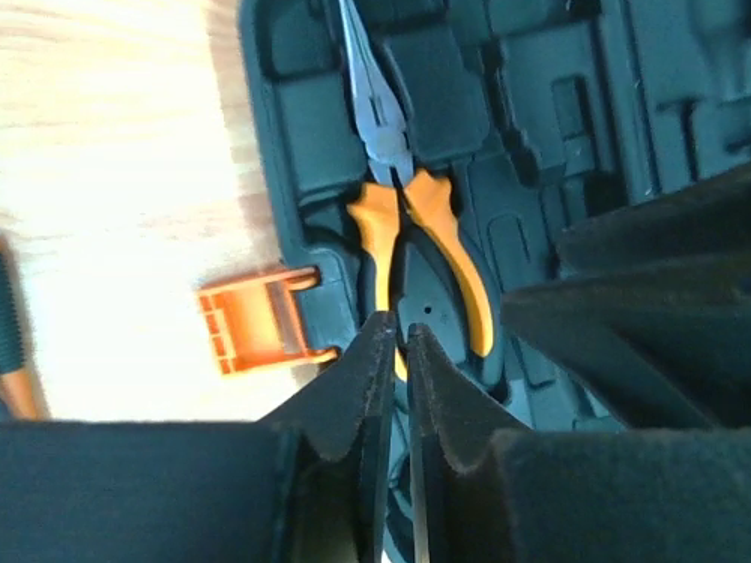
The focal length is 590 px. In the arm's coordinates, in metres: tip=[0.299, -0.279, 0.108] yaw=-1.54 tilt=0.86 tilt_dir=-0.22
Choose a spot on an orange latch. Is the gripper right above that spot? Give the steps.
Orange latch: at (253, 320)
Going straight down, the gripper lands at: (347, 298)
Gap right in the picture ≈ -0.033 m
Gap up in the picture ≈ -0.011 m
Picture right, in the arm's axes = (cos(yaw), sin(yaw)) = (cos(-1.54), sin(-1.54)) = (0.031, -1.000)
Picture up, in the arm's axes = (-sin(yaw), cos(yaw)) = (1.000, 0.031)
Move = gap right × picture right + gap up × picture up = -0.033 × (0.031, -1.000) + (-0.011) × (1.000, 0.031) = (-0.012, 0.033) m
New position = tip + move = (0.299, -0.279) + (-0.012, 0.033) = (0.287, -0.246) m
Length of the move = √((-0.012)² + 0.033²) = 0.035 m
Lined up (within 0.02 m)? 0.035 ≥ 0.02, so no
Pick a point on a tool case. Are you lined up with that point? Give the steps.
Tool case: at (574, 81)
Going straight down, the gripper lands at: (347, 298)
Gap right in the picture ≈ 0.089 m
Gap up in the picture ≈ 0.086 m
Picture right, in the arm's axes = (cos(yaw), sin(yaw)) = (cos(-1.54), sin(-1.54)) = (0.031, -1.000)
Picture up, in the arm's axes = (-sin(yaw), cos(yaw)) = (1.000, 0.031)
Move = gap right × picture right + gap up × picture up = 0.089 × (0.031, -1.000) + 0.086 × (1.000, 0.031) = (0.089, -0.086) m
New position = tip + move = (0.299, -0.279) + (0.089, -0.086) = (0.388, -0.365) m
Length of the move = √(0.089² + (-0.086)²) = 0.124 m
Lined up (within 0.02 m)? 0.124 ≥ 0.02, so no
